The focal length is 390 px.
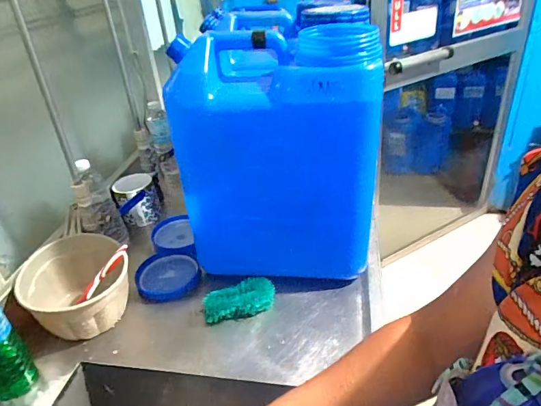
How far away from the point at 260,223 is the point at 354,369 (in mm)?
298

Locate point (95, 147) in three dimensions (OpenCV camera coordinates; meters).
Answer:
(-0.614, -0.193, 1.387)

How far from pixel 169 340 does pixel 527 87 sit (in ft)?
6.67

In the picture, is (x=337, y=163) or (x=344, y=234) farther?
(x=344, y=234)

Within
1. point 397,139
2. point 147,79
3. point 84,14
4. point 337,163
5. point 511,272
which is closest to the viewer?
point 511,272

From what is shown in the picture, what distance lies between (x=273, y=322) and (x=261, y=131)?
0.32 meters

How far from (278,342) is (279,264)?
5.37 inches

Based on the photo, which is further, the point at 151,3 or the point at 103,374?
the point at 151,3

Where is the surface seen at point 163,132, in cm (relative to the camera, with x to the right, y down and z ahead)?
(-27.4, -17.9, 101.1)

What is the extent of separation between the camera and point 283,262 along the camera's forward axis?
71.1cm

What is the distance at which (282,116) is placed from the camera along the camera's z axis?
553 millimetres

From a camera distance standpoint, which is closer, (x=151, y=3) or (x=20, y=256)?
(x=20, y=256)

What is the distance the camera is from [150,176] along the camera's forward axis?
923 millimetres

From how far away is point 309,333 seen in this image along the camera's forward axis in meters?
0.65

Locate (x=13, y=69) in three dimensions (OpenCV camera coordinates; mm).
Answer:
(-627, -325, 961)

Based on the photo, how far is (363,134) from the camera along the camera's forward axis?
57.9 cm

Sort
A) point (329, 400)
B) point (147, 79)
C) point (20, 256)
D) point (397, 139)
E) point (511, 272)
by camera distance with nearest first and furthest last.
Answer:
point (511, 272), point (329, 400), point (20, 256), point (147, 79), point (397, 139)

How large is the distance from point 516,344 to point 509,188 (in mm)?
2355

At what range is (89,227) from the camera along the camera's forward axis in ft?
2.33

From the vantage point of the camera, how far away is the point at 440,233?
215.2 centimetres

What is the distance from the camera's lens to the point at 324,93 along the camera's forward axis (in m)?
0.53

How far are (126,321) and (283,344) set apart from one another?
0.28m

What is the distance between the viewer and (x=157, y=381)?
0.65m
